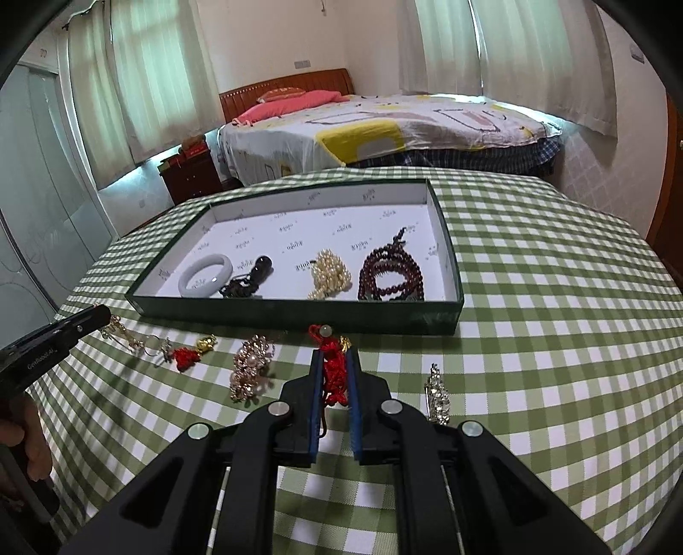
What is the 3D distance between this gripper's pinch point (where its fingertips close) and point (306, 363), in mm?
54

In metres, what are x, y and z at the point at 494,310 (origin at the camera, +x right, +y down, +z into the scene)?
(0.126, 0.013, 0.177)

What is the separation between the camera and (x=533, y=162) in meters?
0.849

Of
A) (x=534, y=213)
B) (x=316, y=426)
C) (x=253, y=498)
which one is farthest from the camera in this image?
(x=534, y=213)

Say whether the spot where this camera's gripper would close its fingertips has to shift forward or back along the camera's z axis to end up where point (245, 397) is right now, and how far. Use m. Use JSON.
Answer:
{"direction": "forward", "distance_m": 0.030}

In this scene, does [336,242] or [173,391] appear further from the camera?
[336,242]

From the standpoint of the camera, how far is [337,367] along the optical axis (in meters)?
0.112

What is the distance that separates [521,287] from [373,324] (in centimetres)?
14.0

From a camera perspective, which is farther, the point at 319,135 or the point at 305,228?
the point at 319,135

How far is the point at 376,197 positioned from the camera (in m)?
0.318

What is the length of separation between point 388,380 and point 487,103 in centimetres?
172.1

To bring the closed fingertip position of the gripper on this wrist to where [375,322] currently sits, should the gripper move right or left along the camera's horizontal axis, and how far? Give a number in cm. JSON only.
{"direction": "right", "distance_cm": 2.8}

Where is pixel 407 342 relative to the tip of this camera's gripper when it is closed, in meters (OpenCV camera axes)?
(0.051, -0.003, 0.045)

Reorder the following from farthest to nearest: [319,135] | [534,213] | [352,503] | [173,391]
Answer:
[319,135] > [534,213] > [173,391] > [352,503]

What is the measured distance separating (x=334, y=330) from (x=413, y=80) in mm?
2190

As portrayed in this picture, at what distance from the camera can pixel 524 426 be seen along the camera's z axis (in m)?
0.110

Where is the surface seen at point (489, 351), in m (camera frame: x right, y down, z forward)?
(0.108, 0.040, 0.154)

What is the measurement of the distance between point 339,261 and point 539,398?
0.613ft

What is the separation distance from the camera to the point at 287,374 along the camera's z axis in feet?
0.568

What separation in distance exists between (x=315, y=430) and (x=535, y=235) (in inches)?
12.30

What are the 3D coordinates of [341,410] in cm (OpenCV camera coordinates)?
(0.5, 7.1, 14.8)

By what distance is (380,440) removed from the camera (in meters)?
0.064

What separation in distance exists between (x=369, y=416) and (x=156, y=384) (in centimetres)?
20.0

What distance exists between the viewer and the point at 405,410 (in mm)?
72

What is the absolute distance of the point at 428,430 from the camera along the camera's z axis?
0.206 ft

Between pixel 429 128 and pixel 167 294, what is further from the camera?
pixel 429 128

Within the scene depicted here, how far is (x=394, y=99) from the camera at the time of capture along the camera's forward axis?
1276 millimetres
